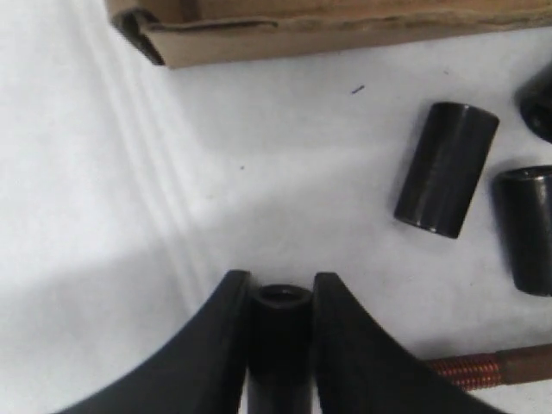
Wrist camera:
Guess how far the spot at pixel <83, 271> is from the lens. [centimetres] A rough figure will do. Just the number. -> 12
How far off is the sleeves at <448, 169> from whoever took this picture, in centimetres? A rough figure will do. Just the number. -> 11
the spot at pixel <383, 146> further than 9cm from cam
Write 1 for yes and 0 for no. -> 1
What's the camera depth reading for the spot at pixel <139, 252>, in centimetres? A rough figure will do. Just the number. -> 12
